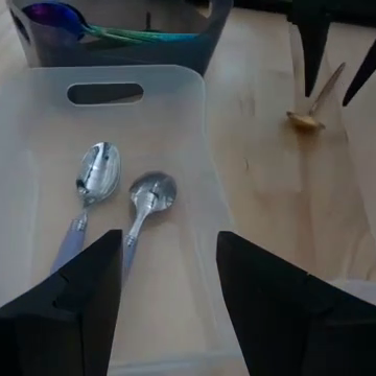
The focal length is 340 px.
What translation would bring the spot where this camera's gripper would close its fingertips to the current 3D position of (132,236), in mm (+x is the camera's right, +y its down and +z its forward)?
(-35, 14, 124)

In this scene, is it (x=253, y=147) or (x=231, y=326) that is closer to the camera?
(x=231, y=326)

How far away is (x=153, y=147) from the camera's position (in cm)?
29.9

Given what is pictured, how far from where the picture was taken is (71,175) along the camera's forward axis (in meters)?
0.27

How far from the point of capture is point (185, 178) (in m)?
0.28

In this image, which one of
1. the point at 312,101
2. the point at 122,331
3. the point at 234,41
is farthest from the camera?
the point at 234,41

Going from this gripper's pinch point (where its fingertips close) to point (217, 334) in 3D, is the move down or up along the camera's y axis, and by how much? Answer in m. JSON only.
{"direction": "down", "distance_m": 0.068}

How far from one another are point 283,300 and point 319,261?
20.0 centimetres

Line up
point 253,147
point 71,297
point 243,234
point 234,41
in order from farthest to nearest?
point 234,41
point 253,147
point 243,234
point 71,297

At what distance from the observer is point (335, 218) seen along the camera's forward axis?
282 millimetres

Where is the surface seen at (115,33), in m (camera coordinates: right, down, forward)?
(-0.079, -0.167, 0.359)

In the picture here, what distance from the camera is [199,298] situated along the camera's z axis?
0.717ft

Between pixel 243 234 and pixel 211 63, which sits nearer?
pixel 243 234

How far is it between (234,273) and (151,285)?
0.451ft

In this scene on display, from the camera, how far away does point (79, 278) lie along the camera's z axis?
0.07m

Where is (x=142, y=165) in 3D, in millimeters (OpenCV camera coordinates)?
(-39, -19, 284)

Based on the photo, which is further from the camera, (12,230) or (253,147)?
(253,147)

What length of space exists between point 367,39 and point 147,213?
0.44 m

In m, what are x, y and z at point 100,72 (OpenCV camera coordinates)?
(-0.065, -0.086, 0.245)

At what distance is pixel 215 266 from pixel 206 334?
0.05 meters

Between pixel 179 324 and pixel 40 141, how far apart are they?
193 mm

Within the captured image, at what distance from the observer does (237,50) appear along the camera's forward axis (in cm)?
43.6

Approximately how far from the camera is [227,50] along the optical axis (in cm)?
43.2

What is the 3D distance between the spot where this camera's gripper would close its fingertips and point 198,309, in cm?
11.9

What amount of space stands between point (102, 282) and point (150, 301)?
0.492ft

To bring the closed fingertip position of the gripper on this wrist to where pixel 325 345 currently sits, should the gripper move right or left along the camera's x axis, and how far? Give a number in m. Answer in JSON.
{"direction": "right", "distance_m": 0.027}

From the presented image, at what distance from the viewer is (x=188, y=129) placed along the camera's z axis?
0.32 m
